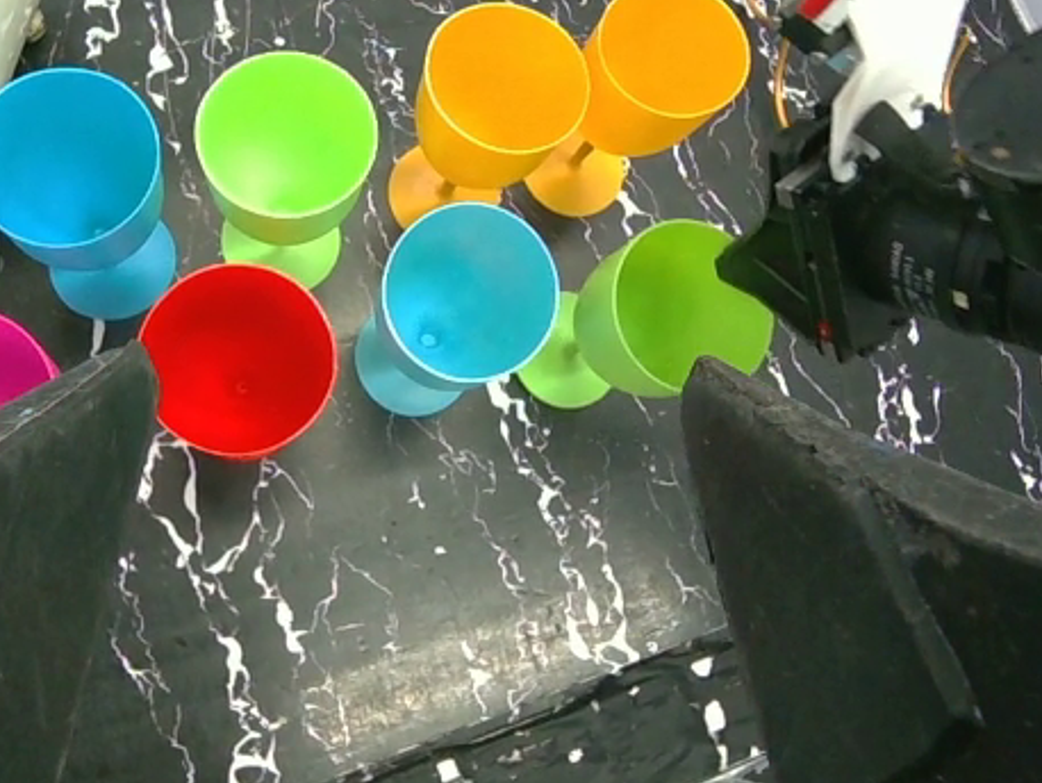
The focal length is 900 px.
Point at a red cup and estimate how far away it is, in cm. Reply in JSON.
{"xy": [237, 340], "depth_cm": 44.1}
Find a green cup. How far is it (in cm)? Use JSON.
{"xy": [287, 135], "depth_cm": 46.4}
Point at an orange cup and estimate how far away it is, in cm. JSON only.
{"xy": [503, 78], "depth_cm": 48.7}
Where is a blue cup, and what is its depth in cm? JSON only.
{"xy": [64, 151], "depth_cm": 44.3}
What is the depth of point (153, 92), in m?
0.578
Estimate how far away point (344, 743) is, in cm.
49.1
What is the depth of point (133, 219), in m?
0.390
